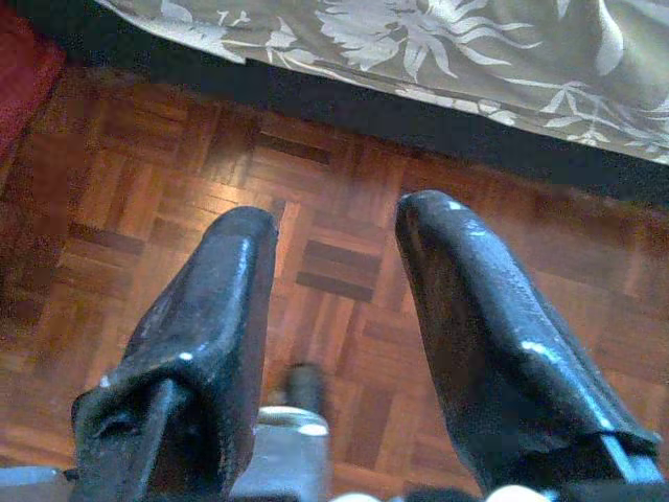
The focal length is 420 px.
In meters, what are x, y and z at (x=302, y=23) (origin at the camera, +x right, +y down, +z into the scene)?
(-0.032, -0.242, 0.447)

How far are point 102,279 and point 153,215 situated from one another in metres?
0.135

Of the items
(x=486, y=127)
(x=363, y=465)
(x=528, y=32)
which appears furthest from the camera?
(x=363, y=465)

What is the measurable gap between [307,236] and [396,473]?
0.418 meters

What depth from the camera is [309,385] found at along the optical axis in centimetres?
65.5

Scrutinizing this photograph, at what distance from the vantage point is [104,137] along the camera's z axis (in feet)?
2.369

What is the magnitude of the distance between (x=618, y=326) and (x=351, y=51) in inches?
25.46

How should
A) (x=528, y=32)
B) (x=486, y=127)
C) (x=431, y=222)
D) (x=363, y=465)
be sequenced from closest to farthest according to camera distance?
1. (x=431, y=222)
2. (x=528, y=32)
3. (x=486, y=127)
4. (x=363, y=465)

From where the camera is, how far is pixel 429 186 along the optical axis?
28.41 inches

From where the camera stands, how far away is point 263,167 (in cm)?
72.2

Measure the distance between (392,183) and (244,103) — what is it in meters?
0.285

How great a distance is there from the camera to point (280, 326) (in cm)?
69.8

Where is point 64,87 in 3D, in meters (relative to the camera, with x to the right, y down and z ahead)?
(-0.472, -0.283, 0.731)

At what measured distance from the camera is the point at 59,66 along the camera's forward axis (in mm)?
722

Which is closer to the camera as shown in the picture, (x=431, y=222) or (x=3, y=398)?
(x=431, y=222)

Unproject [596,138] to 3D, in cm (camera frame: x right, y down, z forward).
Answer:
(32.4, -13.4, 50.4)

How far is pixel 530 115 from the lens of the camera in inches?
19.41

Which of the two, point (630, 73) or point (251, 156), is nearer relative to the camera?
point (630, 73)

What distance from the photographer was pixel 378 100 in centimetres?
55.5

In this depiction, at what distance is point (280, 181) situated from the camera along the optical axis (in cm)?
72.1

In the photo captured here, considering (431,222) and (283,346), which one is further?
(283,346)

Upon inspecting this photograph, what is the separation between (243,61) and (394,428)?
599 millimetres

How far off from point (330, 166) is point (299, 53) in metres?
0.252
